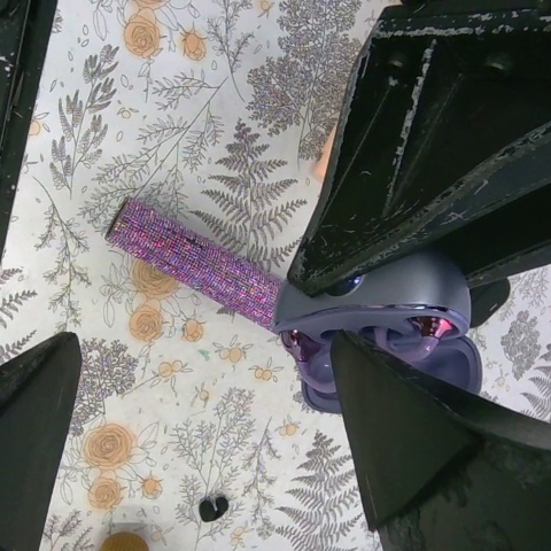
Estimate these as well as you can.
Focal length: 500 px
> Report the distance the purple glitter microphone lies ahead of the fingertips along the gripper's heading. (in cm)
About 16 cm.
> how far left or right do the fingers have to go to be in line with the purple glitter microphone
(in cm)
Left 1 cm.
